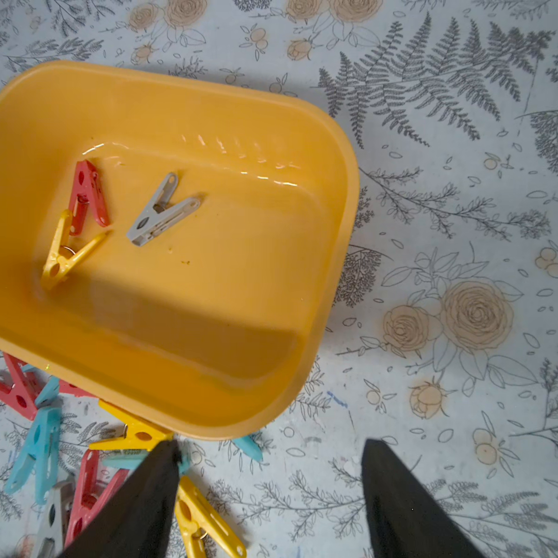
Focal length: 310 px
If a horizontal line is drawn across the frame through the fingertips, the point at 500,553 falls below it.
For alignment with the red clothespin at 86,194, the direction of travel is left.
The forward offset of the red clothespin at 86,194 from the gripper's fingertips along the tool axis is 18 cm.
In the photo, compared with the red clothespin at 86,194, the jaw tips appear lower.
